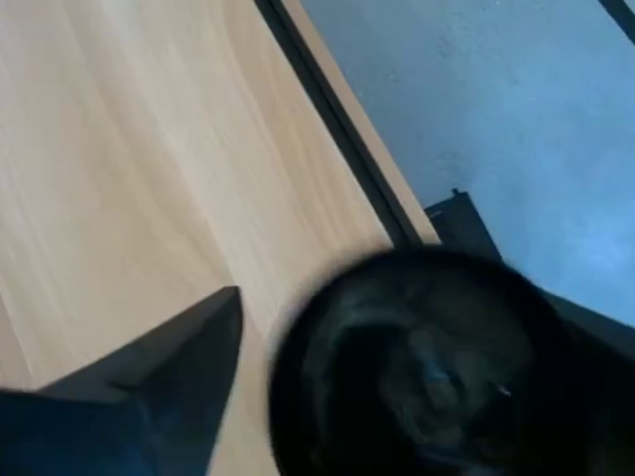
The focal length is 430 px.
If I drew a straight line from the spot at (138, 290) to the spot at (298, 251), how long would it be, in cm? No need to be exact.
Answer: Around 9 cm.
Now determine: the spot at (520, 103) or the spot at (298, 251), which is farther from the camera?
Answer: The spot at (520, 103).
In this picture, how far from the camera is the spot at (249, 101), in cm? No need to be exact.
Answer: Around 26 cm.
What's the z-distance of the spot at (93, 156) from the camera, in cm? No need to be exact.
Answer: Around 25 cm.
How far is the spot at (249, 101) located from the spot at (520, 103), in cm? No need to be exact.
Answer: Around 126 cm.
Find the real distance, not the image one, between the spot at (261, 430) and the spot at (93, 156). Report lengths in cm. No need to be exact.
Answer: Around 18 cm.
